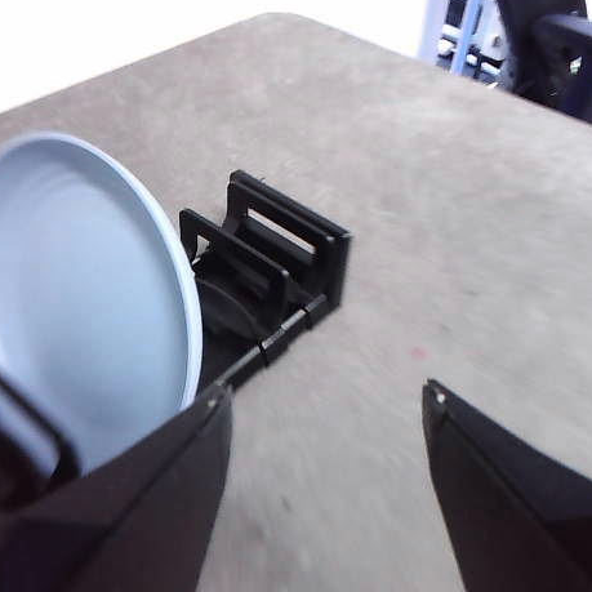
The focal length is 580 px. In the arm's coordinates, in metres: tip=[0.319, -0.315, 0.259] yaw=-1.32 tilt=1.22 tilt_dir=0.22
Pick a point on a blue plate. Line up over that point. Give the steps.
Blue plate: pixel (75, 296)
Spot straight below the gripper: below the image
Gap right in the image ≈ -0.139 m
Gap up in the image ≈ 0.173 m
Image right, in the arm's axes = (cos(yaw), sin(yaw)) = (cos(-1.32), sin(-1.32)) = (0.248, -0.969)
Image up, in the arm's axes = (-sin(yaw), cos(yaw)) = (0.969, 0.248)
Move = gap right × image right + gap up × image up = -0.139 × (0.248, -0.969) + 0.173 × (0.969, 0.248) = (0.133, 0.178) m
Target = tip + move = (0.319, -0.315) + (0.133, 0.178) = (0.452, -0.137) m
Length of the move = √(0.133² + 0.178²) = 0.222 m
Lined up before the move (within 0.02 m)? 0.222 ≥ 0.02, so no
